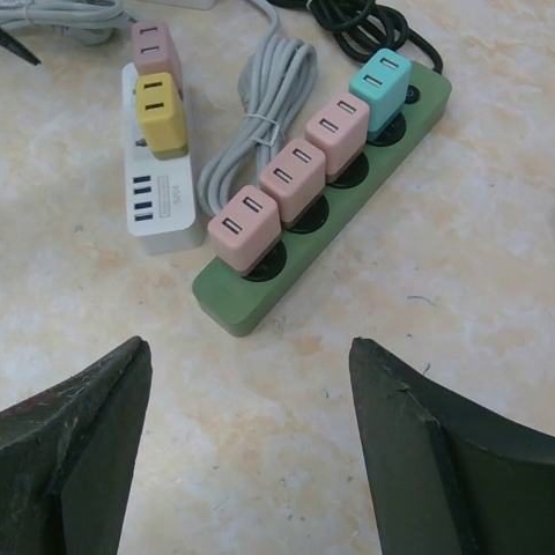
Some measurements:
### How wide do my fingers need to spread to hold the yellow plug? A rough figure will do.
3 centimeters

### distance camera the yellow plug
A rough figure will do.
33 centimeters

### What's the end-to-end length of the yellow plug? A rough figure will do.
6 centimeters

